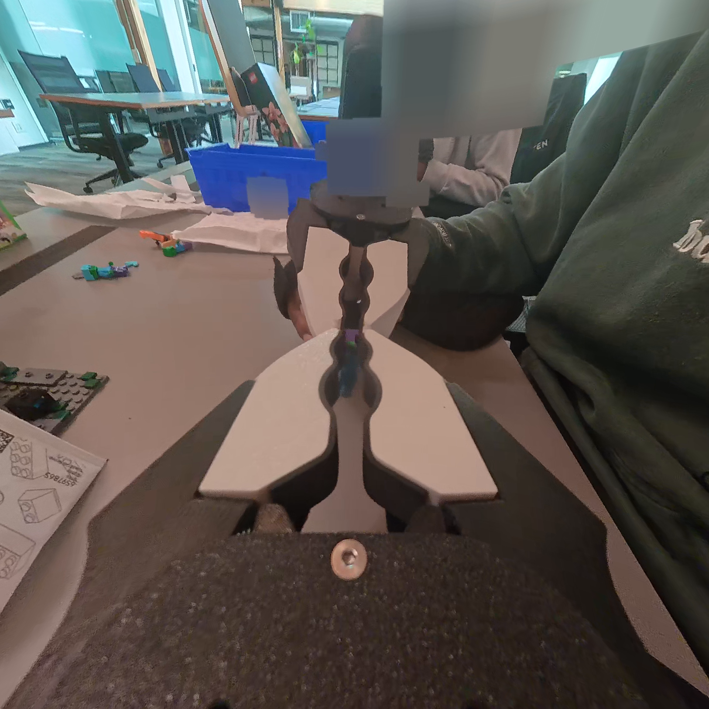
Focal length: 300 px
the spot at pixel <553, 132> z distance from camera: 87.3 centimetres.
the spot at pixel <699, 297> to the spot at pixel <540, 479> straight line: 17.1 centimetres.
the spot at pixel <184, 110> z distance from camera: 298.7 centimetres.
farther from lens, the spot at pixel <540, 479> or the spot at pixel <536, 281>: The spot at pixel <536, 281>.
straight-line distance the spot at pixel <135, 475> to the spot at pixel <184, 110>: 408.1 centimetres.
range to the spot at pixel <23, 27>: 380.4 centimetres.
